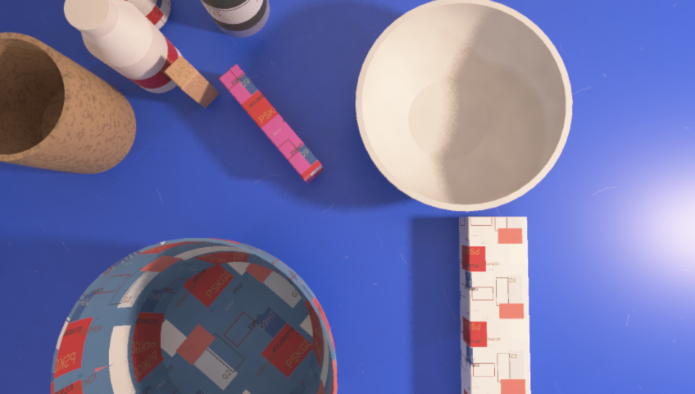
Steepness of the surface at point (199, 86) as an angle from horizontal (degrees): 90
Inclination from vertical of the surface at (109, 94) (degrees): 2
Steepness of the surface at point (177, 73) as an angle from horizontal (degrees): 0
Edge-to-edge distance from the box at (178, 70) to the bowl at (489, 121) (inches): 5
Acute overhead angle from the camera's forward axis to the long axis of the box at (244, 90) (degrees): 37
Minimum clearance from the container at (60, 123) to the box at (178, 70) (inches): 2
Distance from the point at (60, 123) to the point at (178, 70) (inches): 4
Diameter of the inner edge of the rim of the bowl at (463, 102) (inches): 6
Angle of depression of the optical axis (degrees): 87
